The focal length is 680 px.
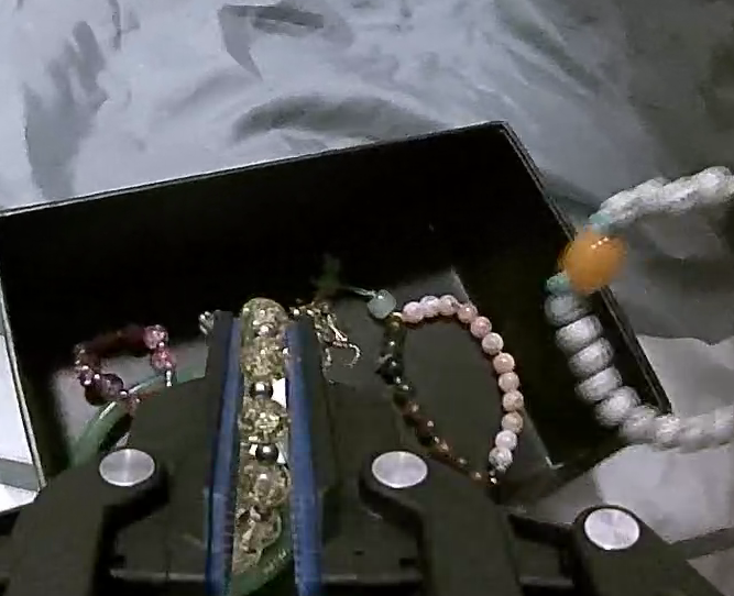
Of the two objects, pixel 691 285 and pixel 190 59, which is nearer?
pixel 190 59

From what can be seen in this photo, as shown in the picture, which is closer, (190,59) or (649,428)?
(649,428)

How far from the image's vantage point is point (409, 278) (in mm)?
267

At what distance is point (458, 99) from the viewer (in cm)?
30.5

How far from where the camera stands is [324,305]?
0.816 feet

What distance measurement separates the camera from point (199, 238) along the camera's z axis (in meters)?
0.20

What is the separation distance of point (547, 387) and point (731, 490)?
0.414 ft

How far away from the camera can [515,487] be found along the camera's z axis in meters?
0.24

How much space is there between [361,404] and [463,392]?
160 mm

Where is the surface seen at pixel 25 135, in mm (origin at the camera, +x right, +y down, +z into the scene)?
(-121, -55, 214)

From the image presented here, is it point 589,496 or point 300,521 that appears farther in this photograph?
point 589,496

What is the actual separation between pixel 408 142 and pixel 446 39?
5.83 inches

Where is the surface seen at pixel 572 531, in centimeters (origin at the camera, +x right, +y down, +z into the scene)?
(2.5, 2.9, 7.7)

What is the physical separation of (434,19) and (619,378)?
219mm

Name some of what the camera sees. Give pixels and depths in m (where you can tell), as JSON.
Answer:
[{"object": "grey bead string", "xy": [590, 363]}, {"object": "box", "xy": [276, 198], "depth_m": 0.206}, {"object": "clear-bead bracelet", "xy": [260, 418]}]

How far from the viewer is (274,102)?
0.27 metres

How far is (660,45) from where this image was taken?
43.1 cm

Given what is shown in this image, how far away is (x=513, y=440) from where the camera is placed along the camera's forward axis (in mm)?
243
